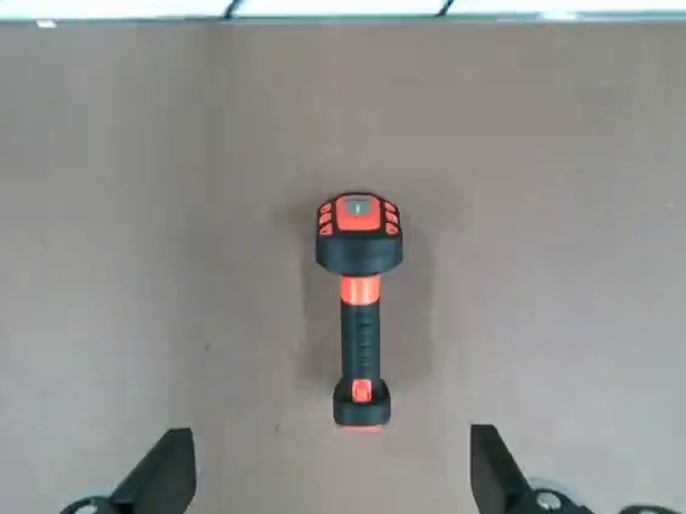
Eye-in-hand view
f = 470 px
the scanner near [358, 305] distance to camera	38 centimeters
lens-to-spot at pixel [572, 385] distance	44 centimeters
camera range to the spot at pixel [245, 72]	44 centimeters
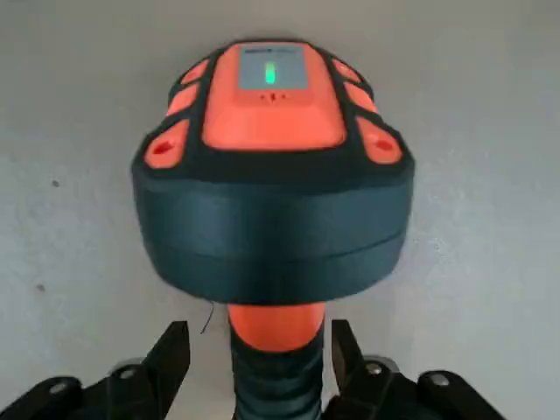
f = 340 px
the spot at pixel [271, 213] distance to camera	6 centimeters
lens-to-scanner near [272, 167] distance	7 centimeters
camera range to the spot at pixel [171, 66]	14 centimeters
